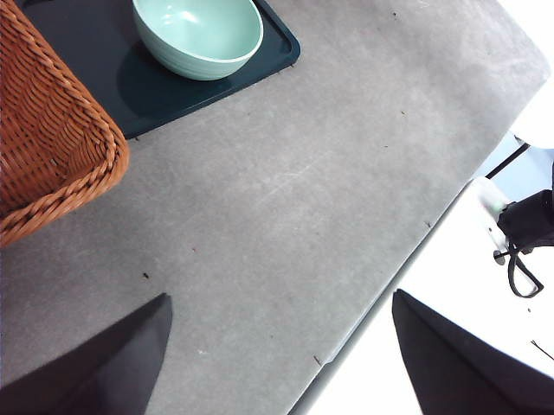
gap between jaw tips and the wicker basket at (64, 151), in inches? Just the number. 10
